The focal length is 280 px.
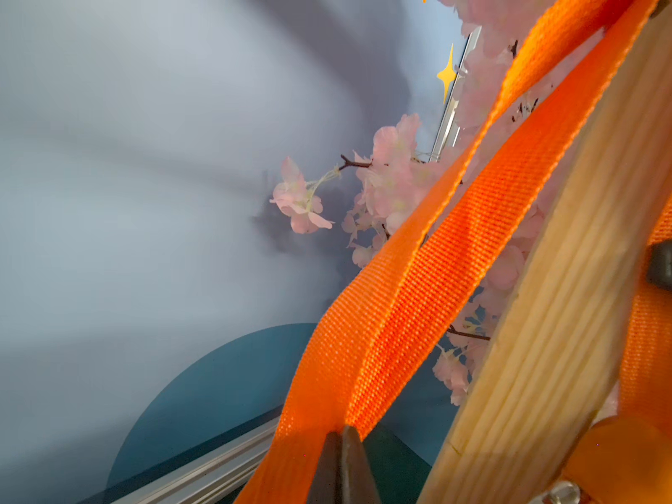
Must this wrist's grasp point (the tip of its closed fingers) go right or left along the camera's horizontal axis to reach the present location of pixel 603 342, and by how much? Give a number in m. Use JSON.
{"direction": "right", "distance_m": 0.115}

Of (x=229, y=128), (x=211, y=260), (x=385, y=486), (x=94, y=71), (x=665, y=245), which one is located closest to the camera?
(x=665, y=245)

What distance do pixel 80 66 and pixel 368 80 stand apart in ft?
0.751

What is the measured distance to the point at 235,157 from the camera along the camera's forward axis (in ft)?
0.716

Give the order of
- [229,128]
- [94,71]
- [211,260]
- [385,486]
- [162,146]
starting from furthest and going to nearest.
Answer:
[385,486], [211,260], [229,128], [162,146], [94,71]

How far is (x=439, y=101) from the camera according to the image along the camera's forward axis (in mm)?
408

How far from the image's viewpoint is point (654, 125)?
10.2cm

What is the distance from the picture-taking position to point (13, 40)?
13.0cm

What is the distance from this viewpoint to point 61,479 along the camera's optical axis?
0.199m

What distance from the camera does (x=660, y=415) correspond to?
11.1 cm

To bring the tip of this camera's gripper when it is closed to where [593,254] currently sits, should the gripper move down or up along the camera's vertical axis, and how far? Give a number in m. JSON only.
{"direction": "up", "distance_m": 0.055}

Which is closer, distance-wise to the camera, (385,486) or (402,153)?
(402,153)

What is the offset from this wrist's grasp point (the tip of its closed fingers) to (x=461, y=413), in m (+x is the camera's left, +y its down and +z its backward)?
(-0.053, 0.010, -0.026)

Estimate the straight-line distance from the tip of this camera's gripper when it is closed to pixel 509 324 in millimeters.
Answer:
78

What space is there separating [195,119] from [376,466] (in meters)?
0.461

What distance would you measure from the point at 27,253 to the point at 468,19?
30.6 cm

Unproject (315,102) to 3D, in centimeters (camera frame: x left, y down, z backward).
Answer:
(1.8, -12.2, -25.6)

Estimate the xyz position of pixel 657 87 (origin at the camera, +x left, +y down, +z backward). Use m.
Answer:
(-0.112, -0.053, -0.100)

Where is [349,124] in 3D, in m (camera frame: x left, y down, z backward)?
(-0.014, -0.119, -0.294)

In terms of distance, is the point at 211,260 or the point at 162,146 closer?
the point at 162,146

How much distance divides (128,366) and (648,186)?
31.1 cm

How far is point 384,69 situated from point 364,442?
0.482m

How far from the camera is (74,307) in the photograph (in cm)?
17.4

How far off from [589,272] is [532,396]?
0.180ft

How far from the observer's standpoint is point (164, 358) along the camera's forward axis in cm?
22.9

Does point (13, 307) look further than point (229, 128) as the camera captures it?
No

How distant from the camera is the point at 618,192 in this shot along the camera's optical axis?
107 millimetres
